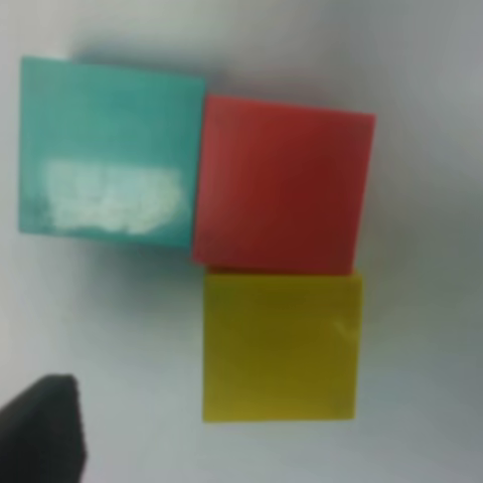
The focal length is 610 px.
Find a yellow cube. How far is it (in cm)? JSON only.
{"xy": [281, 347], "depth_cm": 15.6}
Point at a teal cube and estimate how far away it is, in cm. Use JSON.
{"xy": [106, 150], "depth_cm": 14.3}
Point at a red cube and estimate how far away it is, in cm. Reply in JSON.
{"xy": [285, 185], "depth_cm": 14.7}
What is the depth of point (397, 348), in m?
0.199
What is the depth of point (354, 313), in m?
0.156
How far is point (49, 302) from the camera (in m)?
0.187
